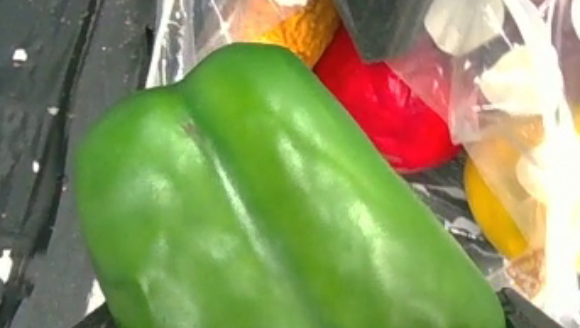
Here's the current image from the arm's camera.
Prompt: What's the range from the camera to point (63, 31)?
A) 35 centimetres
B) 21 centimetres
Response: A

Prompt: Find the depth of point (509, 168).
A) 11 centimetres
B) 24 centimetres
Response: B

Prompt: What is the distance between the camera and point (107, 273)?
A) 24 centimetres
B) 11 centimetres
Response: B

Prompt: Next: point (487, 320) or point (29, 188), which is closer to the camera?
A) point (487, 320)
B) point (29, 188)
Response: A

